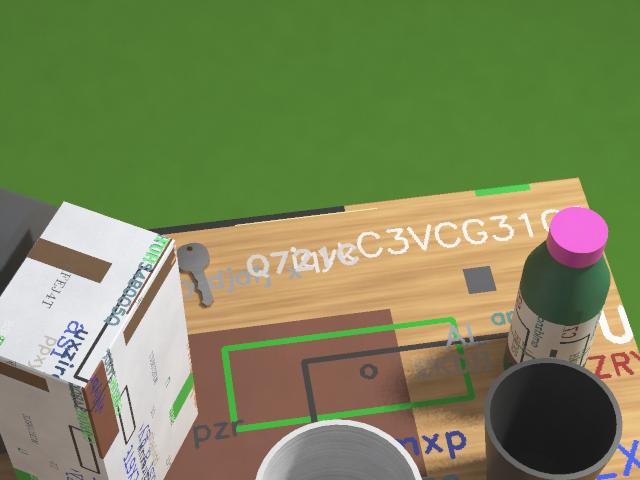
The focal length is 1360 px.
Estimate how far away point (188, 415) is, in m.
0.774
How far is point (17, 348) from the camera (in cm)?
61.6
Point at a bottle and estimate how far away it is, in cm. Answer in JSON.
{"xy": [561, 291], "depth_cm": 71.9}
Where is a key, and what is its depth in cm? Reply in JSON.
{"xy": [196, 267], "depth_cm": 85.0}
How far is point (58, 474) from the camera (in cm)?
69.7
